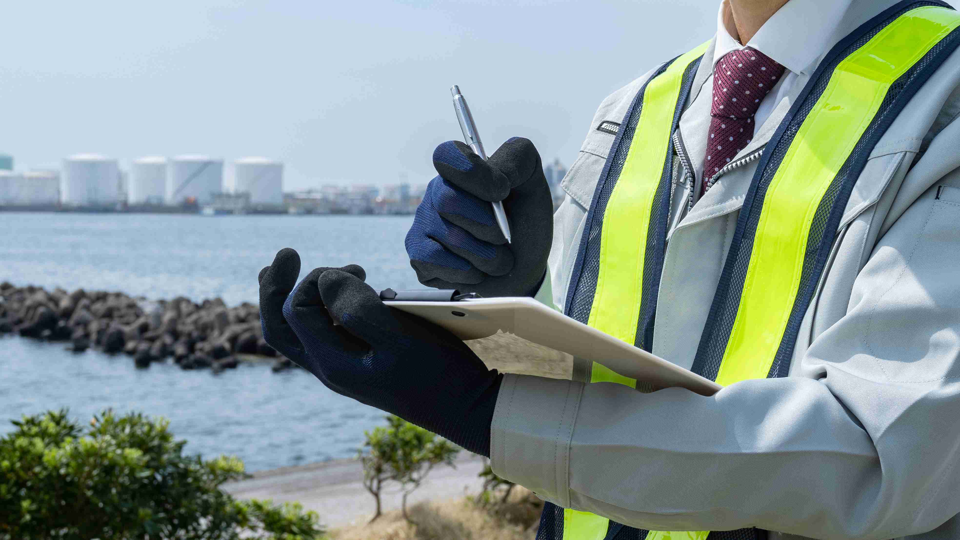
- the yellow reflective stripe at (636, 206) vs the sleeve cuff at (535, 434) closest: The sleeve cuff.
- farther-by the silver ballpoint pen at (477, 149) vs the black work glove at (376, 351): 23.9cm.
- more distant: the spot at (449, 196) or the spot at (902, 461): The spot at (449, 196).
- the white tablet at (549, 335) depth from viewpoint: 86.8cm.
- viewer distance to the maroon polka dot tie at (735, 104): 109.5cm.
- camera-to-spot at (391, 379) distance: 91.4cm.
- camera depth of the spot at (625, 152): 117.3cm.
